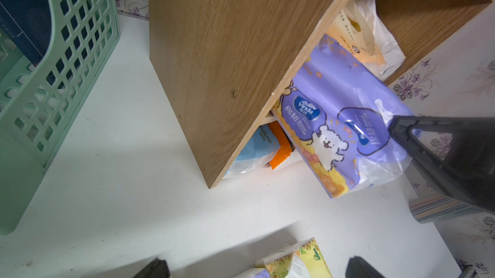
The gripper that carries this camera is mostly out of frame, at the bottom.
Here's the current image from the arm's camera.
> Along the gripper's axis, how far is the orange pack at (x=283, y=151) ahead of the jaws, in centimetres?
21.7
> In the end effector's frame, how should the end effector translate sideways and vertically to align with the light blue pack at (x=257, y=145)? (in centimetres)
left 0.3; down 2.7
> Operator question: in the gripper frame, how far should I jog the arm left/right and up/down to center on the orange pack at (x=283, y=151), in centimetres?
right 4.0; down 3.9
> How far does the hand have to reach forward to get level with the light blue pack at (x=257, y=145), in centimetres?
21.3
